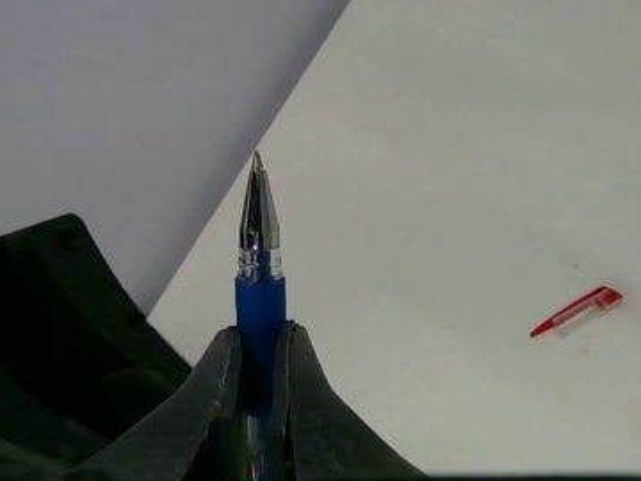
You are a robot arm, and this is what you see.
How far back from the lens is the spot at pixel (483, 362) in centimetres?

40

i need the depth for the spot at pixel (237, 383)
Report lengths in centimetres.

11

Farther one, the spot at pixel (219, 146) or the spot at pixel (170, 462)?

spot at pixel (219, 146)

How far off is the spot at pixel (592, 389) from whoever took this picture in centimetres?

35

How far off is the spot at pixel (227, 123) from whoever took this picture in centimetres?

64

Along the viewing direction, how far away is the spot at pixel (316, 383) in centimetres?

11

